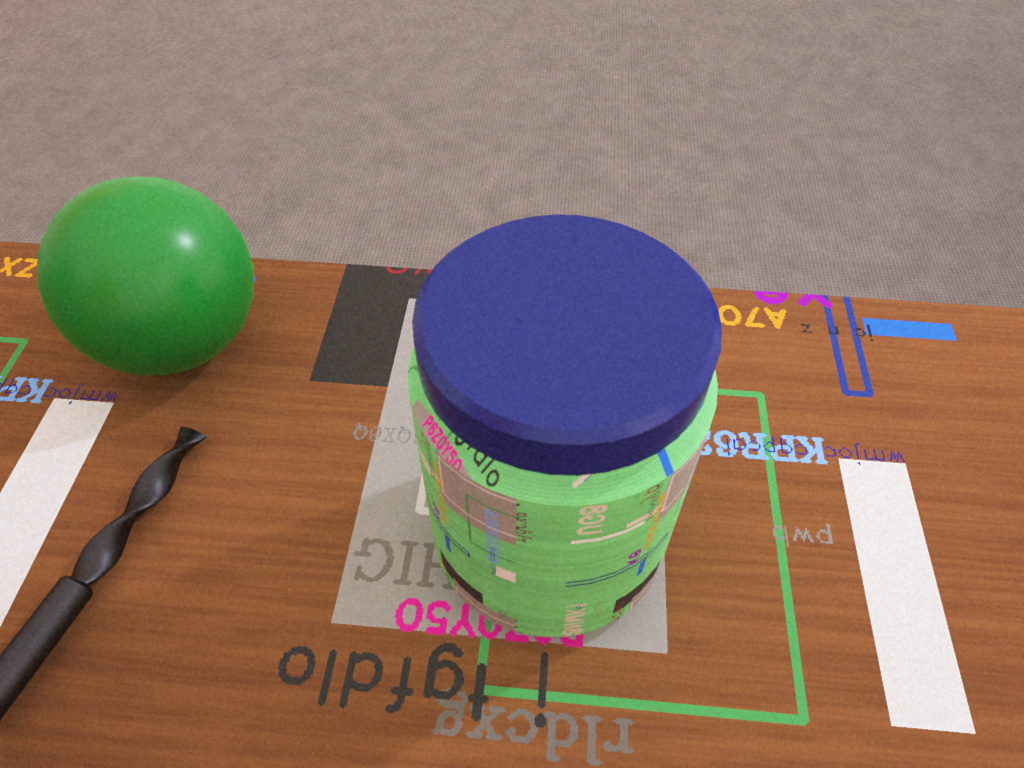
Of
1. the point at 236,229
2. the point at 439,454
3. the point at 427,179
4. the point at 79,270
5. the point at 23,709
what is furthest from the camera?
the point at 427,179

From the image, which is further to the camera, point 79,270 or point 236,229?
point 236,229

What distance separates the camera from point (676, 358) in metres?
0.15

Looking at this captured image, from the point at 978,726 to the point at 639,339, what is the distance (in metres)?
0.15

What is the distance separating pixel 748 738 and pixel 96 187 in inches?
9.92

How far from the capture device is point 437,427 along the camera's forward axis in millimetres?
164

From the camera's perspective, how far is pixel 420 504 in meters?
0.25

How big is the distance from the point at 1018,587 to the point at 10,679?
0.29 meters

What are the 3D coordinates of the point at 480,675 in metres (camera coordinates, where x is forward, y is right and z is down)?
(0.214, -0.009, 0.081)

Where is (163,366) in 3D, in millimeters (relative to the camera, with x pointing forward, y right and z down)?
(253, -114, -6)

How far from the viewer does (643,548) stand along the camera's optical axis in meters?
0.18

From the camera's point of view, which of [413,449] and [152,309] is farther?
[413,449]

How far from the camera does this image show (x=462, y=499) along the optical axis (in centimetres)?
17.0

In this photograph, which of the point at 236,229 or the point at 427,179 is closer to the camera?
the point at 236,229

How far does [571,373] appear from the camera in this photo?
5.96 inches

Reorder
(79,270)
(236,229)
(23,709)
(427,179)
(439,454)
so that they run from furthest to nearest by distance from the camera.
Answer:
(427,179), (236,229), (79,270), (23,709), (439,454)

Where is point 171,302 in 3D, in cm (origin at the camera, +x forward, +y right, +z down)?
(23.7, -10.5, -2.5)

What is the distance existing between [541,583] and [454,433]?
0.05 meters

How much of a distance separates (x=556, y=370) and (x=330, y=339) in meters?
0.16

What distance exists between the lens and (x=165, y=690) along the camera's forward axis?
212 mm

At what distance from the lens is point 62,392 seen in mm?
275

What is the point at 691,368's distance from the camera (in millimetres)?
152

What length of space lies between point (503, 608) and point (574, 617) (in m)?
0.02
